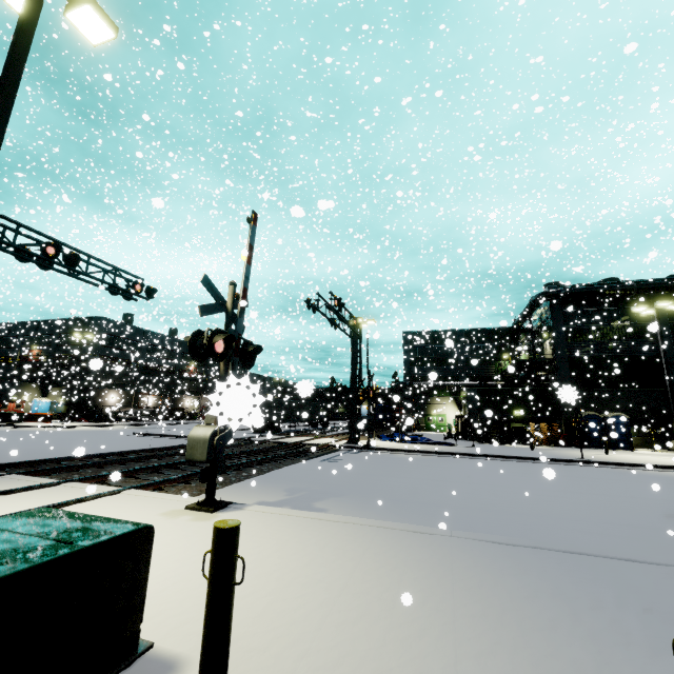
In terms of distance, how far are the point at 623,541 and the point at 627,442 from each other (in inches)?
1078

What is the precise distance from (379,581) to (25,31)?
33.6 ft

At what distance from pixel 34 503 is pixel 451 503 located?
9.87m

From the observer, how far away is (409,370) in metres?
51.2

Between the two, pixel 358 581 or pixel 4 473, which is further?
pixel 4 473

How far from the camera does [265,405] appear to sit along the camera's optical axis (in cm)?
3812

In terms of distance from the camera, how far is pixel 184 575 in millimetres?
4254

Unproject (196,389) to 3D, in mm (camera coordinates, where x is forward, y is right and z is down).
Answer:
(68500, -28577, 10596)

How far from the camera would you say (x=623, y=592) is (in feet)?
13.8

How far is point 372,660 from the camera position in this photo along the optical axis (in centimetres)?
290

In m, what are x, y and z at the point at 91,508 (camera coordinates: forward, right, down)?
(6.96, -5.08, 3.53)

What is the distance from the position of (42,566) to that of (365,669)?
2583 millimetres

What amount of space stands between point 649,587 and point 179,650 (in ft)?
18.5

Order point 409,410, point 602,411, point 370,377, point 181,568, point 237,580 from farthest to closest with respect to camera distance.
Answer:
point 409,410
point 602,411
point 370,377
point 181,568
point 237,580

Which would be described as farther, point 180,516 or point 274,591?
point 180,516

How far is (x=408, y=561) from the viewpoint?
16.0 feet

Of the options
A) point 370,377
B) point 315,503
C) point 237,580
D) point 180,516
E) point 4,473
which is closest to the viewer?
point 237,580

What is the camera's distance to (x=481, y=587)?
13.8ft

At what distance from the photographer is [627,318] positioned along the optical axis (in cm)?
3095

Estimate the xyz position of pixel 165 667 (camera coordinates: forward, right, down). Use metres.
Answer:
(2.74, -1.39, 2.68)

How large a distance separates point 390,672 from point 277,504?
251 inches

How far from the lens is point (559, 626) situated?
3.46 meters

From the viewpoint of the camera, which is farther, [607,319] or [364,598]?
[607,319]
